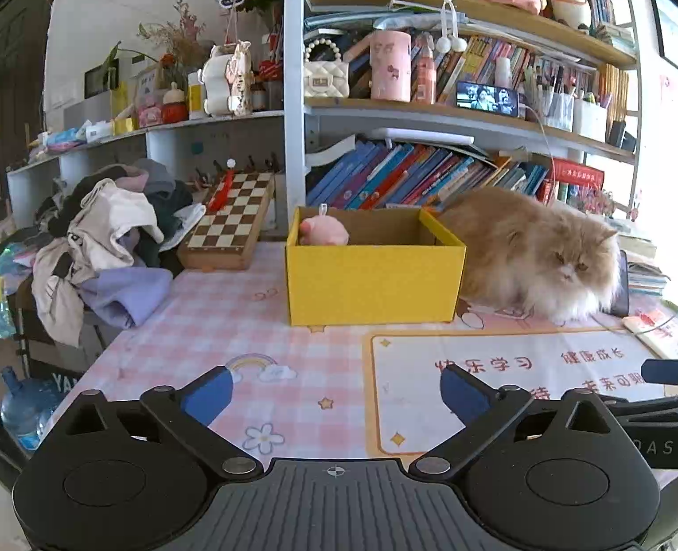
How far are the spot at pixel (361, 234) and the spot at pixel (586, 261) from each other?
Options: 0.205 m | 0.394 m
0.394 m
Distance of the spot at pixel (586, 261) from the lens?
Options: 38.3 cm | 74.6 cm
38.3 cm
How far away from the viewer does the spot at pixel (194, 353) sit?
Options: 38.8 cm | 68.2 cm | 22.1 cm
38.8 cm
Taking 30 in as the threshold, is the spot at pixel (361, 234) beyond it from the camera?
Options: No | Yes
No
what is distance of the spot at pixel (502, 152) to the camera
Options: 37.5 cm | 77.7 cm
77.7 cm
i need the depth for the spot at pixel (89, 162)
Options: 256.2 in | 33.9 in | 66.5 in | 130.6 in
33.9 in
